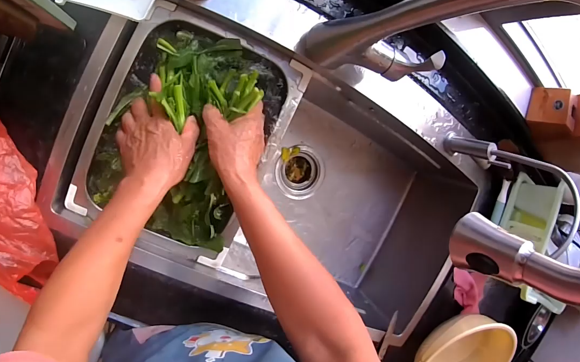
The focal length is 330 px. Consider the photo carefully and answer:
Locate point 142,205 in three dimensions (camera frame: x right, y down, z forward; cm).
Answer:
(-17.1, 2.7, 35.8)

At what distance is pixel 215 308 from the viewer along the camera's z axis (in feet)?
1.573

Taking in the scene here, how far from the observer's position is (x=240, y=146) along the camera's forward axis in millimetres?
409

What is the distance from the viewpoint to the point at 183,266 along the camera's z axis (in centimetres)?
47.2

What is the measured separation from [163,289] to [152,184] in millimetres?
180

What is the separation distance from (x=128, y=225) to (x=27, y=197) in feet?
0.457

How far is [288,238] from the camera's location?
36.8 cm

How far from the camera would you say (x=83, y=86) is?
0.364m

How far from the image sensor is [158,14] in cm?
40.5

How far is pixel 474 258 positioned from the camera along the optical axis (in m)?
0.259

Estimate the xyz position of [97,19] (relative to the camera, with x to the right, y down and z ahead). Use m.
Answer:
(-0.244, -0.227, 0.351)

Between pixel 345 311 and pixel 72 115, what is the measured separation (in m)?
0.423

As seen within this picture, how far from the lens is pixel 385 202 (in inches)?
32.01

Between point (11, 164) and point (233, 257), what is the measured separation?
0.397 m

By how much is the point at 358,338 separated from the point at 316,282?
0.077m

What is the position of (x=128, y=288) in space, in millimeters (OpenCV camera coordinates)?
(-241, 163, 438)

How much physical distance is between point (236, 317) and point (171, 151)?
0.281 metres

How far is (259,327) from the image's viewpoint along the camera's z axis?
504 millimetres
